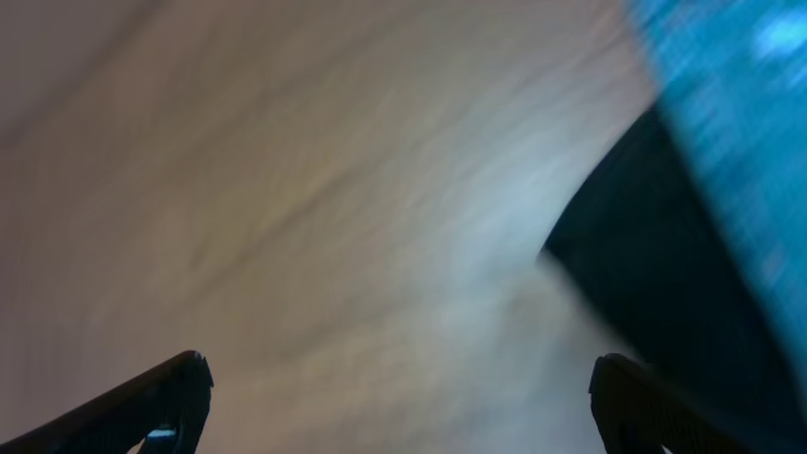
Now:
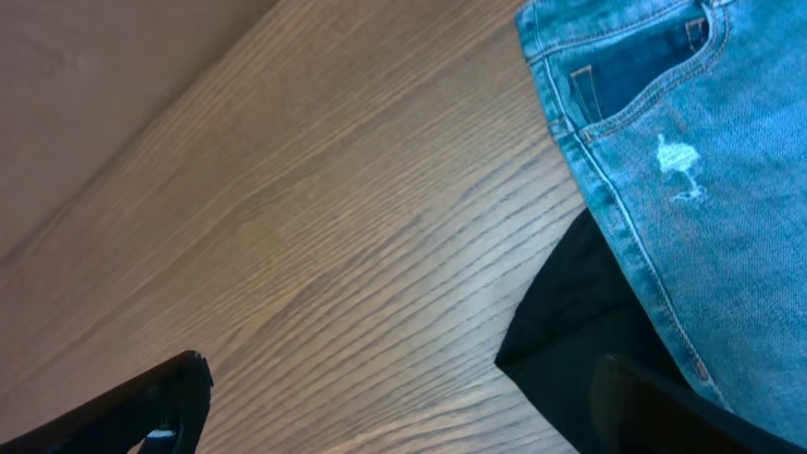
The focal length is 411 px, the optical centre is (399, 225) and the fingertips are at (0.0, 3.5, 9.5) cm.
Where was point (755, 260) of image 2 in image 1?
out of view
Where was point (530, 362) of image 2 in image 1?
[577, 255]
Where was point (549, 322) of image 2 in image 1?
[604, 216]
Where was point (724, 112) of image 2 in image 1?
out of view
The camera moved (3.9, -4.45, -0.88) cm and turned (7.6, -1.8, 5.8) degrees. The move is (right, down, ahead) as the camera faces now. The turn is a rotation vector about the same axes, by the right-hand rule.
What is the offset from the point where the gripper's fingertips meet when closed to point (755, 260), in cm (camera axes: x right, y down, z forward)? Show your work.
Same point in image 1: out of view, so can't triangulate
Depth by eye ≈ 18.4 cm
Right of the camera ≈ 16.2 cm
Down from the camera ≈ 1.6 cm
Offset = (right, down, depth) - fingertips = (16.2, 1.6, 18.4) - (0.0, 3.5, 9.5) = (16.2, -1.9, 8.9) cm
Would the fingertips close on that exact spot? no
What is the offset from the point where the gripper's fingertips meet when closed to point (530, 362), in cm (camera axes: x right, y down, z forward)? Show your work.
Same point in image 1: (577, 255)
Lens distortion: small
Without the rotation = (577, 255) rotated by (-7.6, 1.8, -5.8) degrees = (601, 292)
Disparity in x = 601 - 530 = 71 px
Pixels from centre = 601 - 399 = 202 px
Depth = (focal length · move right - pixels from centre · move ahead) / disparity = (411 · 3.9 - 202 · (-0.88)) / 71 = (1602.9 - (-177.76)) / 71 = 1780.66 / 71 = 25.1 cm
Right of the camera = (x - centre x) · depth / focal length = (530 - 399) · 25.1 / 411 = 8.0 cm
Down from the camera = (y - centre y) · depth / focal length = (362 - 225) · 25.1 / 411 = 8.4 cm
Offset = (right, down, depth) - fingertips = (8.0, 8.4, 25.1) - (0.0, 3.5, 9.5) = (8.0, 4.9, 15.6) cm
Would the fingertips close on that exact spot? no
